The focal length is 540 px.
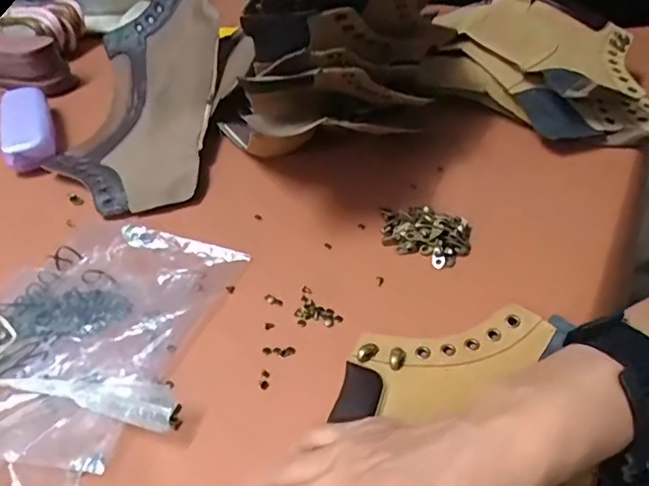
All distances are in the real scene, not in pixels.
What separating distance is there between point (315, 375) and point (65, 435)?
0.14 meters

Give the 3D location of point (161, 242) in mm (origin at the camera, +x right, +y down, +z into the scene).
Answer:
(-127, 0, 436)

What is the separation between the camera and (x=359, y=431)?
0.26 metres

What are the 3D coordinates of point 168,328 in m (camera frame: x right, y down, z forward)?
(-0.106, 0.058, 0.379)

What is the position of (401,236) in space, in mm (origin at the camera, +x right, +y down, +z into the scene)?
(60, -5, 417)

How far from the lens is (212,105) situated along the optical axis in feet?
1.81

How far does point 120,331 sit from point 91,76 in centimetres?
42.2

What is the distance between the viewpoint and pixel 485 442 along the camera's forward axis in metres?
0.22

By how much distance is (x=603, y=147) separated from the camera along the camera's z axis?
45.6 centimetres

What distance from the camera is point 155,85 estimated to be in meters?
0.59

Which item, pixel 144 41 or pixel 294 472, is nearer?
pixel 294 472

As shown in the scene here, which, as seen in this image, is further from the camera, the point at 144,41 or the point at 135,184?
the point at 144,41

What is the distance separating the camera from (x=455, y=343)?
0.34 meters

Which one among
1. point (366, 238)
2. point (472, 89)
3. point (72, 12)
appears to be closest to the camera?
point (366, 238)

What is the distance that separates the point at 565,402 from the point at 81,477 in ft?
0.83

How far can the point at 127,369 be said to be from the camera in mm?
353

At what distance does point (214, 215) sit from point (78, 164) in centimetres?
15.7

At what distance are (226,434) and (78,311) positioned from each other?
0.505ft

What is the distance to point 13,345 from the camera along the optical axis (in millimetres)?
380

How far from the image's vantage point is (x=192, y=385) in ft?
1.13

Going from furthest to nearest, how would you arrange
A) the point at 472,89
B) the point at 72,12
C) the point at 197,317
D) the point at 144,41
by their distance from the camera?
the point at 72,12 > the point at 144,41 > the point at 472,89 > the point at 197,317

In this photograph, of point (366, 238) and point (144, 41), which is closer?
point (366, 238)

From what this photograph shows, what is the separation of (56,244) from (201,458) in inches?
9.47
